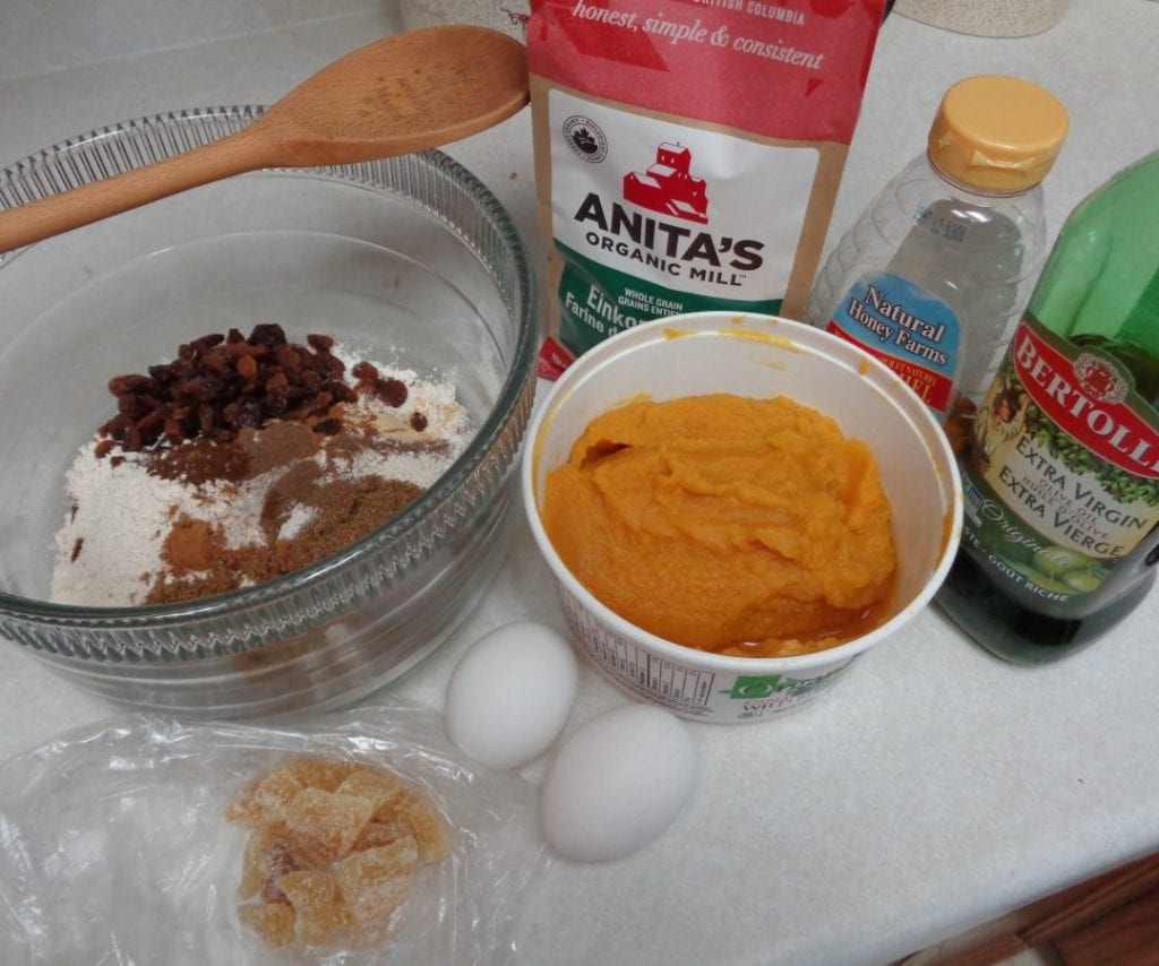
1. Depth to the clear plastic honey bottle located at (949, 242), please.
49.8 cm
2. Which is the far one, the white plastic container located at (747, 374) or the white egg located at (617, 783)?
the white plastic container
3. what depth is the pile of raisins at
53.6 cm
4. Which one's further back, the surface at (943, 742) or the surface at (83, 623)?
the surface at (943, 742)
